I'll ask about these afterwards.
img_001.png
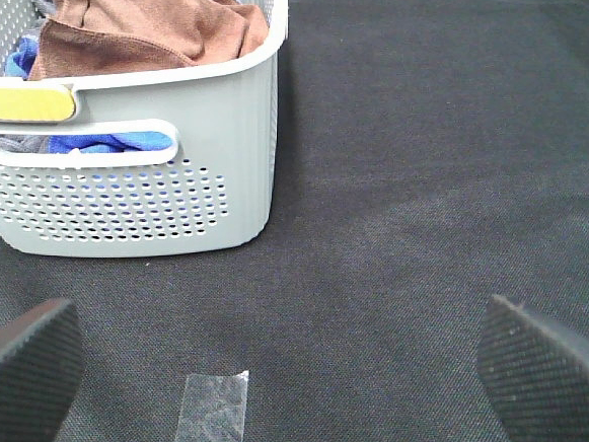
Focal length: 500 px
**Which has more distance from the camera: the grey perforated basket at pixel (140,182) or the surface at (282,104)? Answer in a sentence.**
Seen from the camera, of the surface at (282,104) and the grey perforated basket at pixel (140,182) the further one is the surface at (282,104).

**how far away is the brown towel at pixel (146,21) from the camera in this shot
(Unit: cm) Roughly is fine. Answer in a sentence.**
Looking through the camera, the brown towel at pixel (146,21) is about 51 centimeters away.

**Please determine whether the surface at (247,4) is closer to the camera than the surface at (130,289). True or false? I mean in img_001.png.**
False

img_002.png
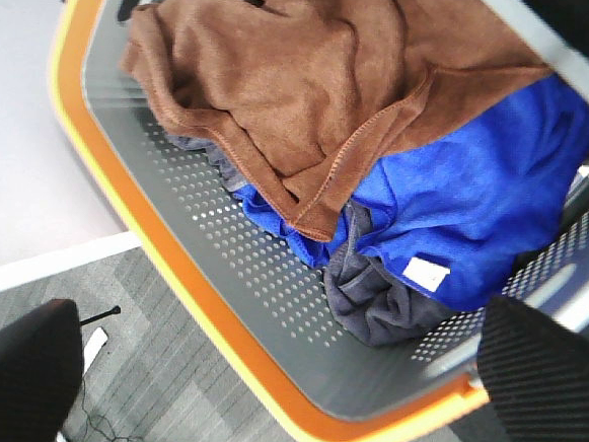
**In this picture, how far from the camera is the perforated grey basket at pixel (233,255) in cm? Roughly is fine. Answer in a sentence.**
From the lens, the perforated grey basket at pixel (233,255) is about 42 centimeters away.

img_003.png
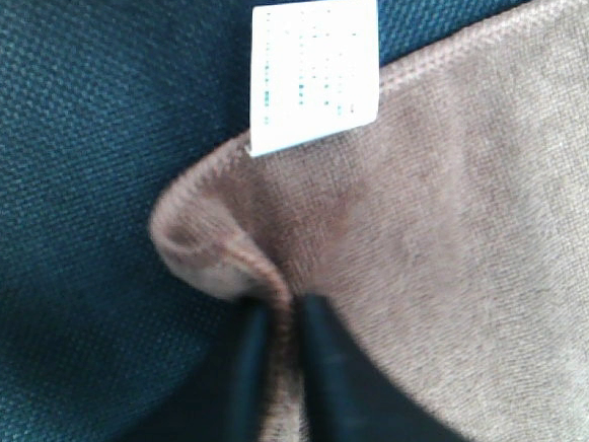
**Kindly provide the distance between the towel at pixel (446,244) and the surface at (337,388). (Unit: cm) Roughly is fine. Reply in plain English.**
Straight-line distance, the towel at pixel (446,244) to the surface at (337,388): 6 centimeters.

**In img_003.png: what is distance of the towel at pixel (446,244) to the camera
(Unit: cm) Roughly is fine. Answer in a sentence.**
Measured from the camera, the towel at pixel (446,244) is 13 centimeters away.

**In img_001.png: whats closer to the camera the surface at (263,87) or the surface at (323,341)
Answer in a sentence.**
Measured from the camera, the closer of the surface at (263,87) and the surface at (323,341) is the surface at (263,87).

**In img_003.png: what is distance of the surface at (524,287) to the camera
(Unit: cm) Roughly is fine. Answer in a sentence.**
The distance from the camera to the surface at (524,287) is 14 centimeters.

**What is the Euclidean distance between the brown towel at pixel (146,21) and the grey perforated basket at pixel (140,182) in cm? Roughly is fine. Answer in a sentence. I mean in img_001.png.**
Measured in 3D, the distance from the brown towel at pixel (146,21) to the grey perforated basket at pixel (140,182) is 25 centimeters.

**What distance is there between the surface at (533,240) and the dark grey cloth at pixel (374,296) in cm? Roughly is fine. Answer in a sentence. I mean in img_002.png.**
The estimated distance from the dark grey cloth at pixel (374,296) to the surface at (533,240) is 13 centimeters.

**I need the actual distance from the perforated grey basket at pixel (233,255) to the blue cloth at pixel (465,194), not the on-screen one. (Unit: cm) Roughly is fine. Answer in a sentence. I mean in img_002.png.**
In the real scene, the perforated grey basket at pixel (233,255) and the blue cloth at pixel (465,194) are separated by 19 centimeters, point to point.

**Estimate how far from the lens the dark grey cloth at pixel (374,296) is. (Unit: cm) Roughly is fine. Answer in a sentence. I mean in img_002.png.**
The camera is separated from the dark grey cloth at pixel (374,296) by 42 centimeters.

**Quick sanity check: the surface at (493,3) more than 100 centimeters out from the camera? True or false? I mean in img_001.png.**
False

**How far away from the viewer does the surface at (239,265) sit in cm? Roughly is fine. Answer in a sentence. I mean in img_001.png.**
The z-distance from the camera to the surface at (239,265) is 42 centimeters.

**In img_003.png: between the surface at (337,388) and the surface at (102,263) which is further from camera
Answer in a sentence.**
Of the surface at (337,388) and the surface at (102,263), the one sitting further away is the surface at (102,263).

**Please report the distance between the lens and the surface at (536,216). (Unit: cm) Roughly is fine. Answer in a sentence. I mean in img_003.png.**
Relative to the camera, the surface at (536,216) sits at a depth of 13 centimeters.

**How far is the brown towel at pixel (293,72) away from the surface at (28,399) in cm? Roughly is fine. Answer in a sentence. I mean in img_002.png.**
The vector from the brown towel at pixel (293,72) to the surface at (28,399) has a length of 35 centimeters.

